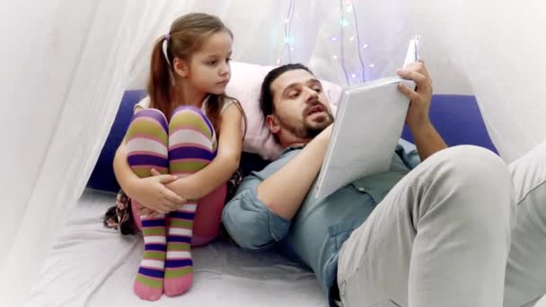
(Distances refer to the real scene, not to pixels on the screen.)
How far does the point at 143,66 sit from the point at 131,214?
440mm

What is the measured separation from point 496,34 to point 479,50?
2.0 inches

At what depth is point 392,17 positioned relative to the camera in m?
1.47

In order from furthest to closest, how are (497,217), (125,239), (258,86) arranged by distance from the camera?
(258,86), (125,239), (497,217)

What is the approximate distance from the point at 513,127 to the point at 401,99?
337mm

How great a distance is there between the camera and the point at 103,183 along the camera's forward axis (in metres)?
1.29

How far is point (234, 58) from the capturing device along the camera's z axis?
4.99 feet

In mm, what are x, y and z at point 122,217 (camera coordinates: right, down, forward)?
(-340, 145, 1118)

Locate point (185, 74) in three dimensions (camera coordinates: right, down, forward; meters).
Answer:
(-0.21, -0.19, 1.18)

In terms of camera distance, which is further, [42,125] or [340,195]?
[340,195]

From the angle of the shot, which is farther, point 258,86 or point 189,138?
point 258,86

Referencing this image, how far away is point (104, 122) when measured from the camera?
0.84 metres

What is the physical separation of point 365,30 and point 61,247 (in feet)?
3.36

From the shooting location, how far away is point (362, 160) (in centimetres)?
92

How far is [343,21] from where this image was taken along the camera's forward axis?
147 cm

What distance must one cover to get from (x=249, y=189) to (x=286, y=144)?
0.27 metres

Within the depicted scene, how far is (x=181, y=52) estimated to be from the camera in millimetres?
1156

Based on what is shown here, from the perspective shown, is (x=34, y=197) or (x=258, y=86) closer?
(x=34, y=197)

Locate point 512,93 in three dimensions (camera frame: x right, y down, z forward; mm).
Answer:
(526, -131, 1087)

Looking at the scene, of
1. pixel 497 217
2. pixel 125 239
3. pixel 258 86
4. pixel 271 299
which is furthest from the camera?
pixel 258 86

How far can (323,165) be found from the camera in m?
0.87

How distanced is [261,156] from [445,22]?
567mm

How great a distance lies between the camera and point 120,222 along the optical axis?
1.12 meters
